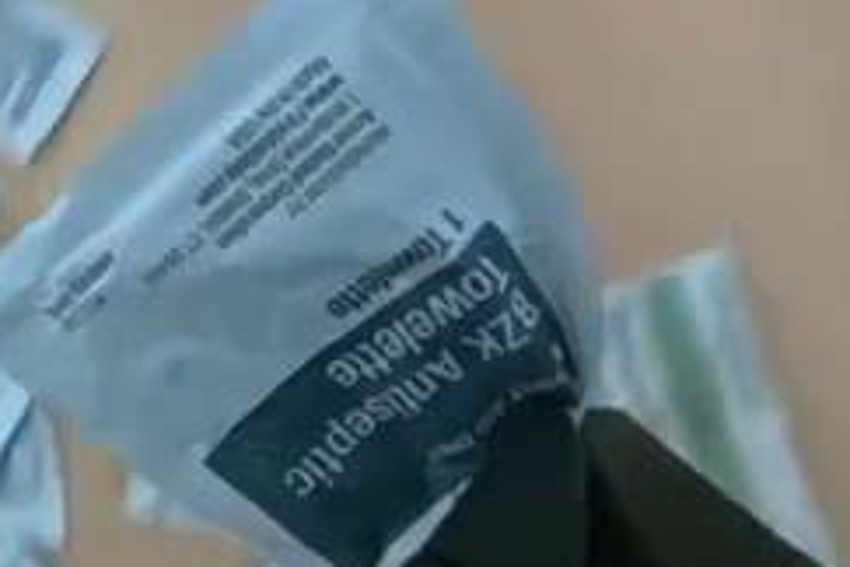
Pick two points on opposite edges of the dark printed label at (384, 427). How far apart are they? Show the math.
Real span ≈ 3.4 cm
Endpoints: (279, 519), (541, 292)
Span in the image = √((541 - 279)² + (519 - 292)²) = 347 px
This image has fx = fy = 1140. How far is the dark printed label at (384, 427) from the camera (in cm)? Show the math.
Distance = focal length · real span / span in the image = 1140 · 3.4 / 347 = 11.2 cm
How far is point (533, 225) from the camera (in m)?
0.10
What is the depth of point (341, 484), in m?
0.11
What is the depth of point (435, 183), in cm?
10.1
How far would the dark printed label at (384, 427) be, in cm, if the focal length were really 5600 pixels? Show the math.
Distance = focal length · real span / span in the image = 5600 · 3.4 / 347 = 54.9 cm
